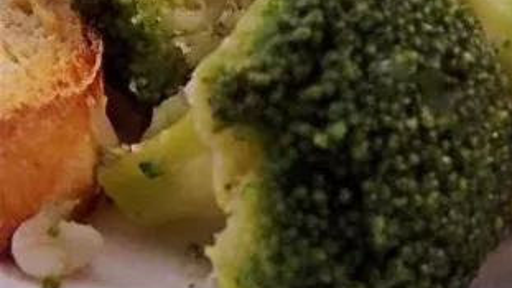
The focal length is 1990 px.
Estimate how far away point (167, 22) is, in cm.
24.5
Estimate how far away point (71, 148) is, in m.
0.24
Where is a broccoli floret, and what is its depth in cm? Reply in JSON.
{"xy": [344, 155], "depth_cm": 20.9}
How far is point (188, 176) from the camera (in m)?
0.23
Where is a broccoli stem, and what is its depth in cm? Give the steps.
Pixel: (163, 178)
Edges: (106, 193), (211, 165)
Span in the image = √((211 - 106)² + (193 - 165)²) = 109 px
Actual span ≈ 1.3 cm
Depth = focal length × actual span / span in the image = 1990 × 1.3 / 109 = 23.7 cm
